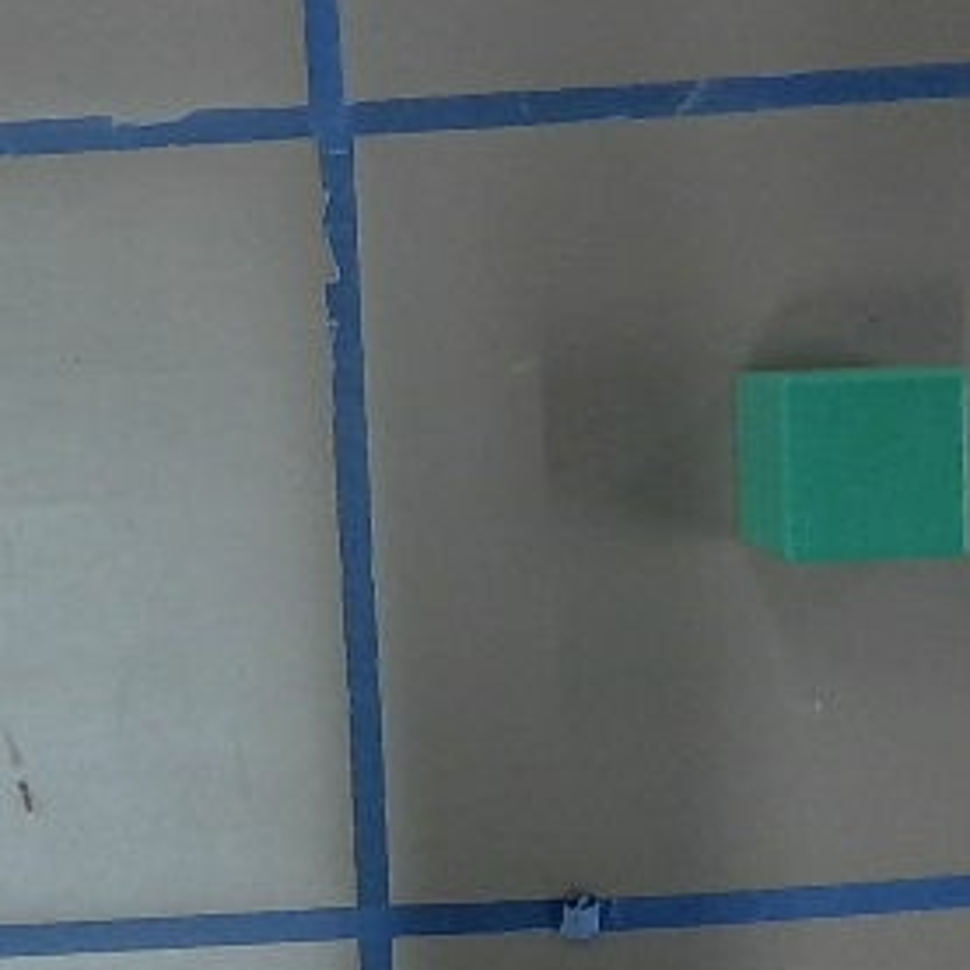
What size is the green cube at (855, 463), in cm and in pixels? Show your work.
Physical size: about 6.1 cm
Opposite edges: (737, 463), (968, 463)
Size in pixels = 968 - 737 = 231 px
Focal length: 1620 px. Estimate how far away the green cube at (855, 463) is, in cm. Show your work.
Depth = focal length * physical size / size in pixels = 1620 * 6.1 / 231 = 42.8 cm
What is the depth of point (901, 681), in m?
0.48
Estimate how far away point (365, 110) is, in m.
0.47
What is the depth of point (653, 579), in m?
0.48
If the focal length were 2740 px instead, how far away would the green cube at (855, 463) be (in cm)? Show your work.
Depth = focal length * physical size / size in pixels = 2740 * 6.1 / 231 = 72.4 cm
